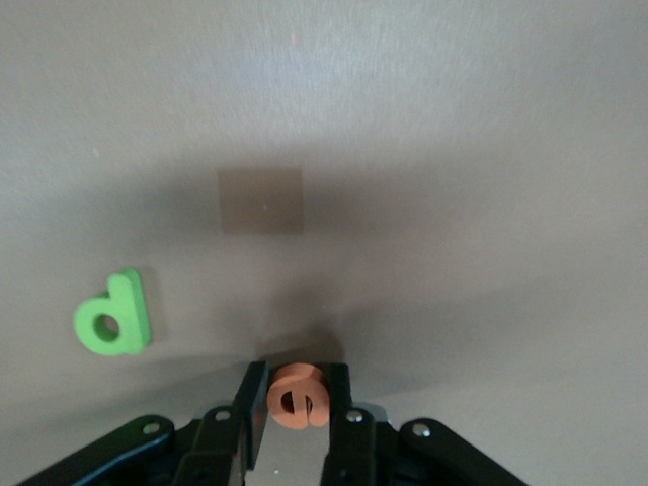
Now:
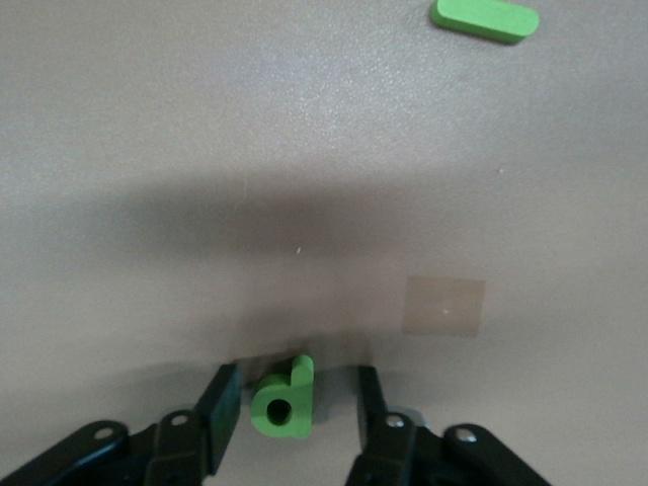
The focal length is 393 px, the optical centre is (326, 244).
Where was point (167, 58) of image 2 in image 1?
out of view
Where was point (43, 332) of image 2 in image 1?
out of view
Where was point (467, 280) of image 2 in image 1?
[280, 170]
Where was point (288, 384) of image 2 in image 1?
[108, 297]
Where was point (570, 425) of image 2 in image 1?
[422, 322]
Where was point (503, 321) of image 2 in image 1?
[328, 212]
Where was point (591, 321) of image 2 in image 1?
[425, 204]
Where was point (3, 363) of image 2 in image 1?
out of view
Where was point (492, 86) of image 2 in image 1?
out of view
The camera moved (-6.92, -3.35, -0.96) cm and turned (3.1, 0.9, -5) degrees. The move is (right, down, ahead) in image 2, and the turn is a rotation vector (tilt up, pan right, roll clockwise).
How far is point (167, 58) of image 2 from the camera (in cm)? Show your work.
Match in image 1: out of view, so can't triangulate
Depth by eye ≈ 13.0 cm
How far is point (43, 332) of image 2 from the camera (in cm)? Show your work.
Match in image 1: out of view, so can't triangulate
Depth by eye ≈ 15.2 cm
